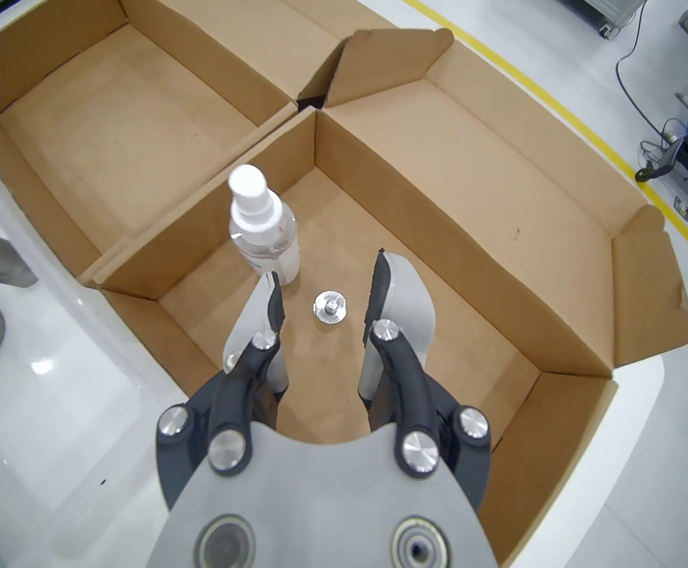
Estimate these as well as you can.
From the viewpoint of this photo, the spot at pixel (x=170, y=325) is 8 in away.
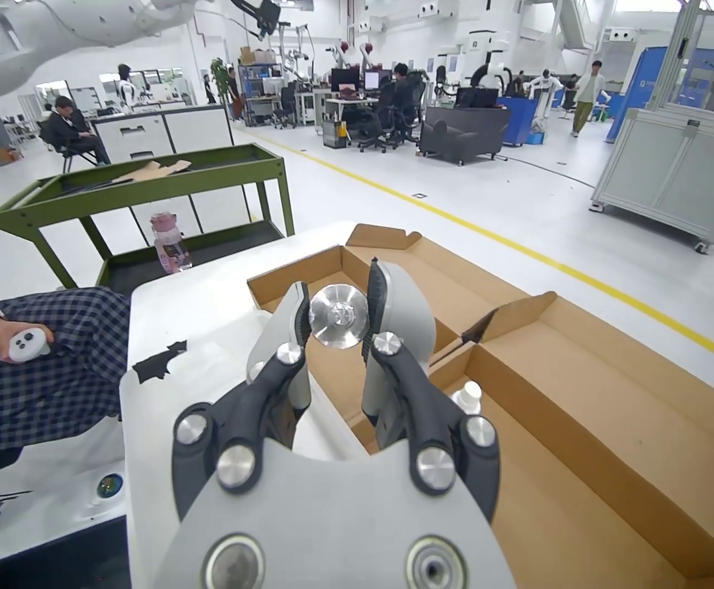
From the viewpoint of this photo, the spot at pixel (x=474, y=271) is 23 in away.
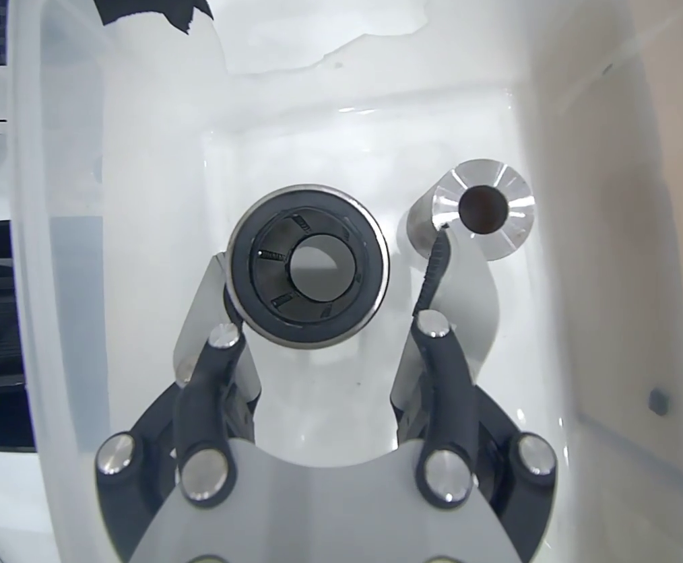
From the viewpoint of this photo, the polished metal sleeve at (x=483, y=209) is 5 in away.
